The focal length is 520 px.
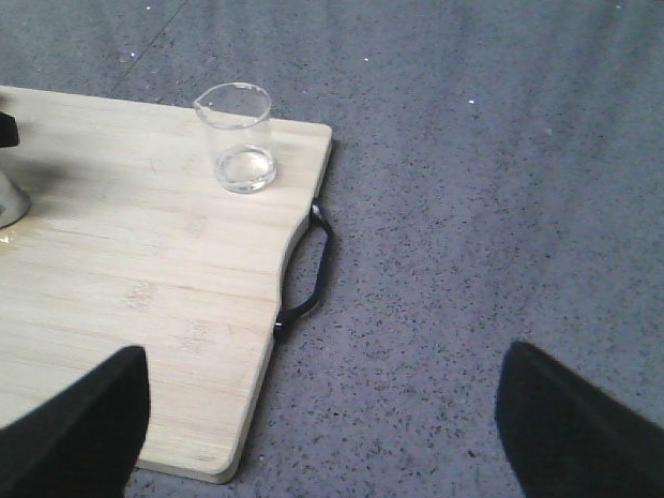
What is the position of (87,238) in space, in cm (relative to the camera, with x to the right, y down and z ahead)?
(-15.8, -0.7, 34.1)

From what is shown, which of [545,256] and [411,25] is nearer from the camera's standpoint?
[545,256]

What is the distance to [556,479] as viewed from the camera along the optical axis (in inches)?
3.71

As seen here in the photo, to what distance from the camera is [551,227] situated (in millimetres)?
376

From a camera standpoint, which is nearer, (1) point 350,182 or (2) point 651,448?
(2) point 651,448

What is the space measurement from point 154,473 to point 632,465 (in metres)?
0.242

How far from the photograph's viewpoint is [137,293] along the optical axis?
1.024ft

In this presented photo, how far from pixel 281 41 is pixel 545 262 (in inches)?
13.94

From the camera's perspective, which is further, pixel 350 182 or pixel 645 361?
pixel 350 182

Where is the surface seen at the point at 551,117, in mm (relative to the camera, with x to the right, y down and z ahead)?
(193, -116, 463)

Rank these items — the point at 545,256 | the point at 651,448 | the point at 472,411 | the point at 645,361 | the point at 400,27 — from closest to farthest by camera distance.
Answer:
1. the point at 651,448
2. the point at 472,411
3. the point at 645,361
4. the point at 545,256
5. the point at 400,27

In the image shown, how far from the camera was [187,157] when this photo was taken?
395mm

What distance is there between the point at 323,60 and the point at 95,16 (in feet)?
0.860

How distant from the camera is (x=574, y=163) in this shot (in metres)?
0.422

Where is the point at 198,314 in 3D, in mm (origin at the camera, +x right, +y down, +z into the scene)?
(-77, 38, 304)

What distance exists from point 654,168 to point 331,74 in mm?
290

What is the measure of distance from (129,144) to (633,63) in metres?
0.482

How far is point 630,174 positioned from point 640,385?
0.188 metres

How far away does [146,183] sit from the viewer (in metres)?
0.376

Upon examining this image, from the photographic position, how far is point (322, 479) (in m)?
0.264

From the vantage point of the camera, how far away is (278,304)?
1.015ft

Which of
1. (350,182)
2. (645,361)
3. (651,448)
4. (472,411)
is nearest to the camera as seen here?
(651,448)

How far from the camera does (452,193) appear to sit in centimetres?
39.8
